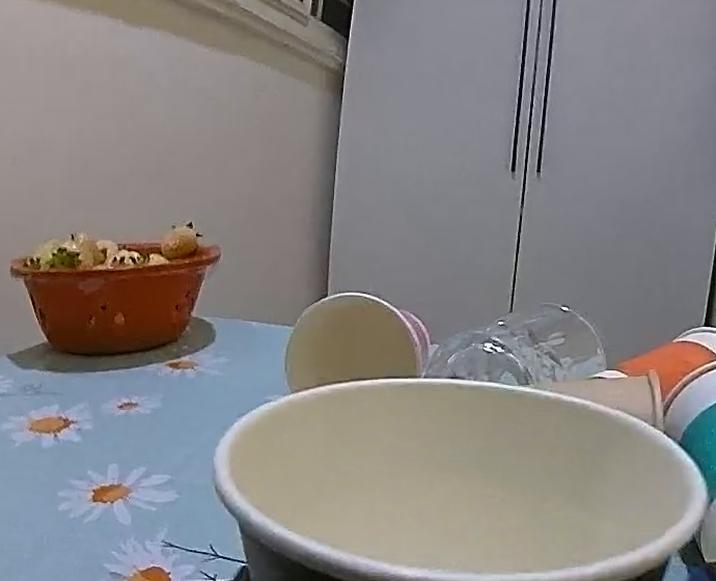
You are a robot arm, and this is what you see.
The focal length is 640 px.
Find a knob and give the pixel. not found
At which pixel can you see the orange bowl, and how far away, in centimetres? 113,295, 45.4 cm
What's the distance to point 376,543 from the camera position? 11.4 cm
